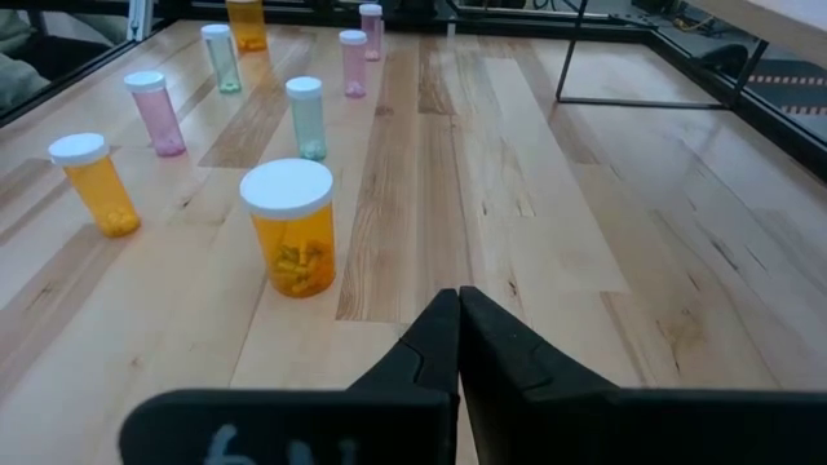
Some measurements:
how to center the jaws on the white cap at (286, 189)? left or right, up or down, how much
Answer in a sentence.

Move the gripper 76 mm left and 4 mm up.

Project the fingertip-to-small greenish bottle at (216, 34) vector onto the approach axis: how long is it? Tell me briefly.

Close to 346 mm.

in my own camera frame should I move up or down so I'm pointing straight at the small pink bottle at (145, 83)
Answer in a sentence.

Head up to aim at the small pink bottle at (145, 83).

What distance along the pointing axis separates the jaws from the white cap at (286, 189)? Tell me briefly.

103 mm along the approach axis.

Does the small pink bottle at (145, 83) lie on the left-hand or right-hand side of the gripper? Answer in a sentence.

Pretty sure it's left.

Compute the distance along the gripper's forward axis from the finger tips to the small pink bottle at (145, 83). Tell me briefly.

Around 225 mm to go.

